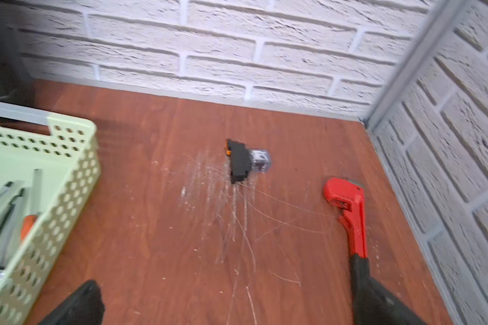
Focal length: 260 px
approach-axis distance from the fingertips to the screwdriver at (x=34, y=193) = 218 mm
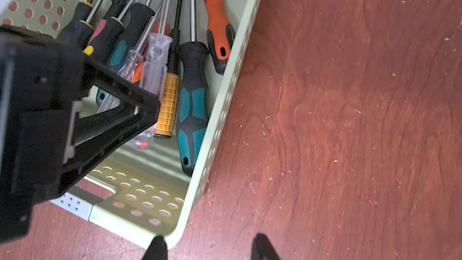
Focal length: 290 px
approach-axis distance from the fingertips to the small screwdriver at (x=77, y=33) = 212 mm
